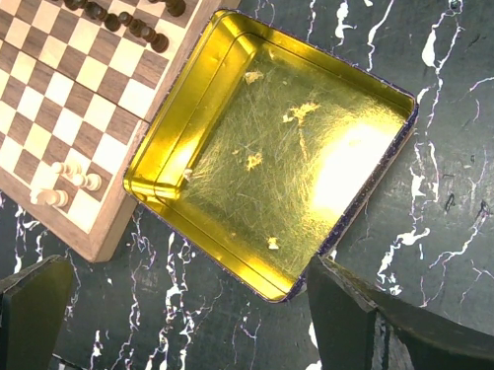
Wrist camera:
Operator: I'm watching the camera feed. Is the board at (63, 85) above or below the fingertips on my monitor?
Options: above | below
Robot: above
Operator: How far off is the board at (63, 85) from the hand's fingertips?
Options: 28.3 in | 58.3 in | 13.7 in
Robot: 13.7 in
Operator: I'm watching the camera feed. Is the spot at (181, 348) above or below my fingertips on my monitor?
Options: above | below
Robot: below
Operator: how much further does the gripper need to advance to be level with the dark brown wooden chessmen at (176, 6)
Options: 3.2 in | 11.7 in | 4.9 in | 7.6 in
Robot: 11.7 in
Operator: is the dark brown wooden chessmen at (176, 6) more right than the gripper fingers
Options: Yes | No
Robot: No
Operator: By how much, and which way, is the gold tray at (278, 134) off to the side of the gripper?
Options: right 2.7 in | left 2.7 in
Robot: right 2.7 in
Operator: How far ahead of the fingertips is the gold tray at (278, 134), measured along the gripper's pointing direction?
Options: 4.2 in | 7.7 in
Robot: 7.7 in
